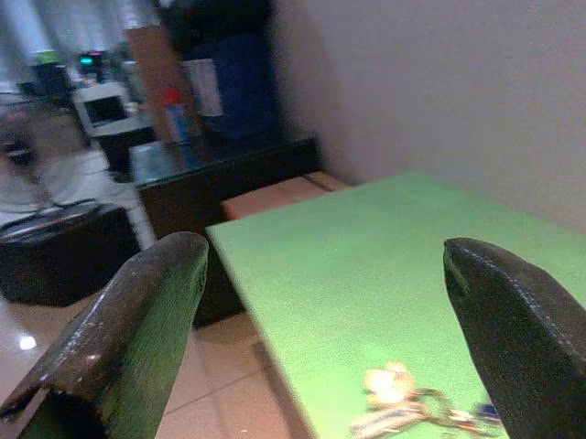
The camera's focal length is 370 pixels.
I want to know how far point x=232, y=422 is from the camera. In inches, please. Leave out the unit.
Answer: 36.1
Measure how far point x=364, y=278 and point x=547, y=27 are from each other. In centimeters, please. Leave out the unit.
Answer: 39.9
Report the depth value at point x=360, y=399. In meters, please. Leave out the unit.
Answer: 0.353
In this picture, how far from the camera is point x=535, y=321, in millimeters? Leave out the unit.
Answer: 66
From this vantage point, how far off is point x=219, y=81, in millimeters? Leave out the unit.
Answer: 1085
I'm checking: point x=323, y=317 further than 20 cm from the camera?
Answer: Yep.
